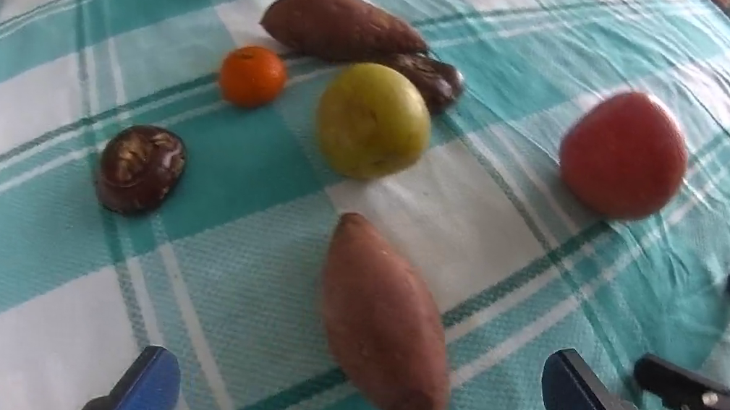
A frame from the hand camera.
If this photo were flipped top-to-bottom, on which side of centre would the red apple located at 623,155 be: right or left?
right
Scanning the photo bottom row first and moving up, which gets encountered later, the dark brown fruit located at 142,169 or the sweet potato?
the dark brown fruit
As the camera sees it, on which side, right or left, is the yellow-green apple located at 373,120 free to be touched without a sideways swipe also catching the dark brown fruit located at 142,169?
right
If you edit the photo so the sweet potato and the red apple located at 623,155 trade places, would the red apple located at 623,155 then be on the right or left of the sweet potato?
left
Of the sweet potato or the dark brown fruit located at 142,169, which one would someone be wrong to call the one on the left in this photo?
the sweet potato
